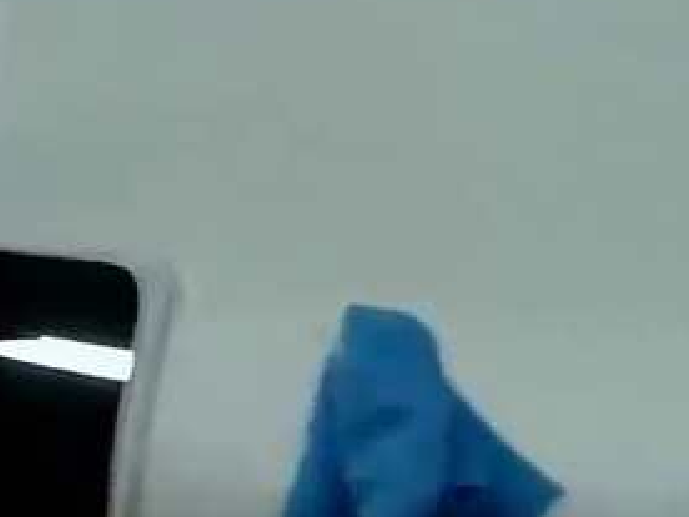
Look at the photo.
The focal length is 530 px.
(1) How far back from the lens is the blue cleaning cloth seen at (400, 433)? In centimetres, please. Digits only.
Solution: 10.6
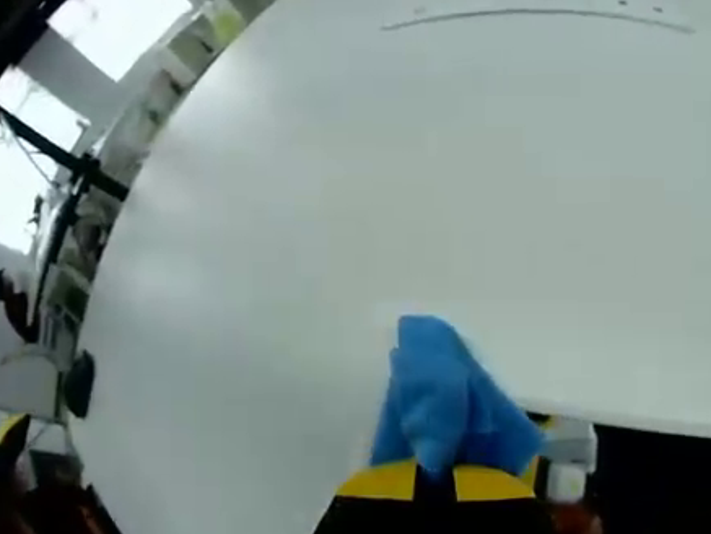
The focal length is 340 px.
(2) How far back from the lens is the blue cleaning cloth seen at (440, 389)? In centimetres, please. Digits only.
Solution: 10.1
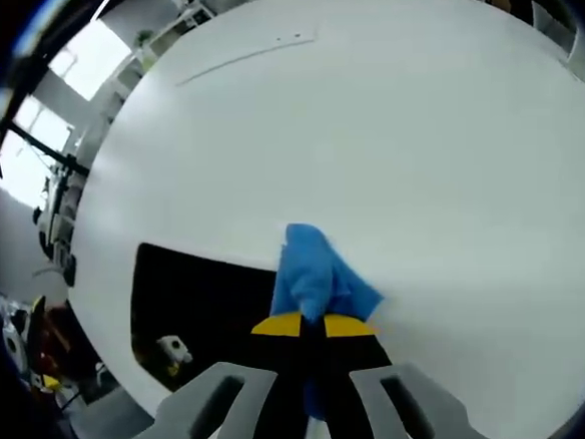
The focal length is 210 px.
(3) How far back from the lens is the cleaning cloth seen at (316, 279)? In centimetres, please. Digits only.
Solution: 10.4
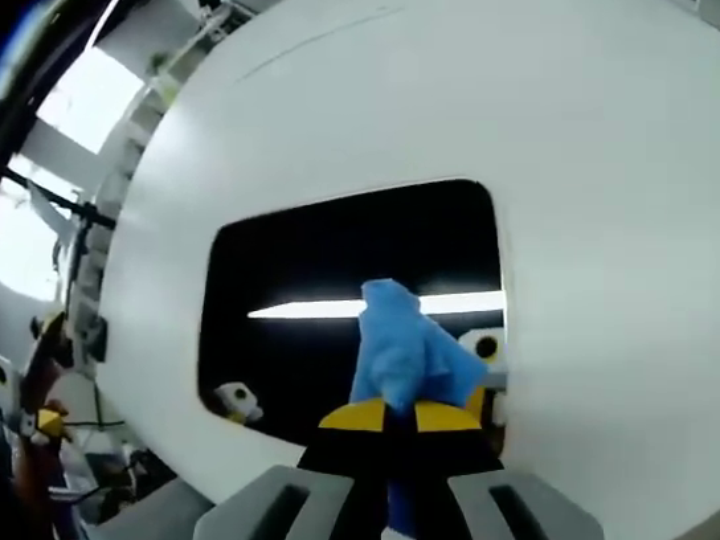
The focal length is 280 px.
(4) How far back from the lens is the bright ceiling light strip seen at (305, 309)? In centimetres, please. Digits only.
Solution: 16.6
